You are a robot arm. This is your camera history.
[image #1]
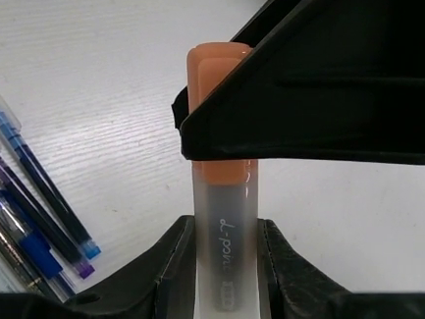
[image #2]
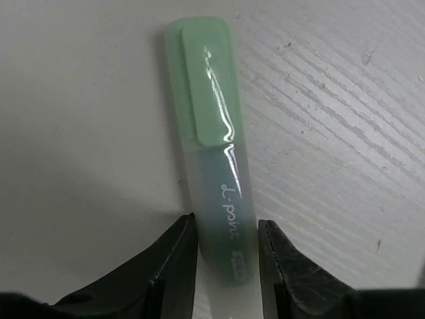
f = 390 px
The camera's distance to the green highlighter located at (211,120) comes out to 5 inches.
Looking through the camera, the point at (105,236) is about 6 inches away.
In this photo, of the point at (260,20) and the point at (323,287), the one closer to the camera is the point at (323,287).
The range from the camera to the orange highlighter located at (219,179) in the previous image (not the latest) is 5 inches.
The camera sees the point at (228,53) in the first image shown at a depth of 5 inches.
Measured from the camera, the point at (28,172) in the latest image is 6 inches away.
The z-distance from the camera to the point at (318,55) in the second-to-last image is 4 inches.
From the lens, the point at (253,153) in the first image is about 5 inches away.
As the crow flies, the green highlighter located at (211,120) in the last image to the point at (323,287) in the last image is 3 inches.
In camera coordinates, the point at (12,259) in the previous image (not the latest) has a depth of 9 inches.
